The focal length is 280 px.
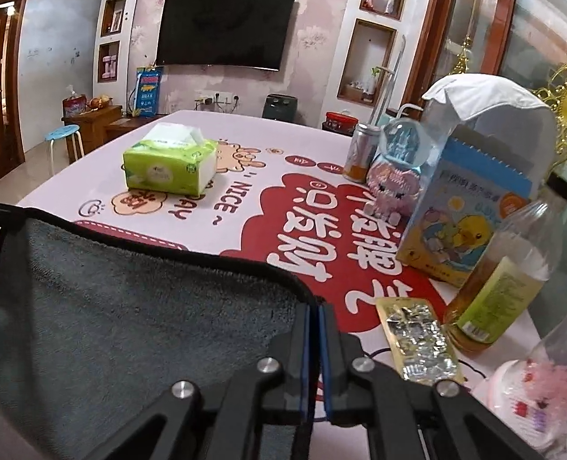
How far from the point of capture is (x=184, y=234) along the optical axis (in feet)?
1.078

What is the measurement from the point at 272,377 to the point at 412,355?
0.678 feet

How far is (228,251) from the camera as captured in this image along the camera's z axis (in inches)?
12.41

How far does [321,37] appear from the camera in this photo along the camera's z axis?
163.4 centimetres

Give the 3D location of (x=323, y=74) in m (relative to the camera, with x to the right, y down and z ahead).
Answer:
(0.269, -1.158, 1.778)

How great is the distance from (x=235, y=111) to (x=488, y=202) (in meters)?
2.132

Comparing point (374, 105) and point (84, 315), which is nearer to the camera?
point (84, 315)

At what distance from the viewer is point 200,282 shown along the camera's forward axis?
0.497 feet

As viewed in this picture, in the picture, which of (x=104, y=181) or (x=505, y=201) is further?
(x=104, y=181)

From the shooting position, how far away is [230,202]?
401 mm

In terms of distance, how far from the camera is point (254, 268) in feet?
0.473

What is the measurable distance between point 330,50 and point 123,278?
2069mm

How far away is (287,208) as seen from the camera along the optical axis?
1.343 ft

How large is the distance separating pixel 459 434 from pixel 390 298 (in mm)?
256

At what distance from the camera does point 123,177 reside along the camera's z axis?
424 mm

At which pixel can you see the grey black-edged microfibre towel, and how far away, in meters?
[133, 313], 0.158 meters

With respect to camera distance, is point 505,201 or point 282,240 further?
point 282,240

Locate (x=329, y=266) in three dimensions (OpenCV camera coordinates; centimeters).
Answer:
(5.4, 4.3, 31.8)
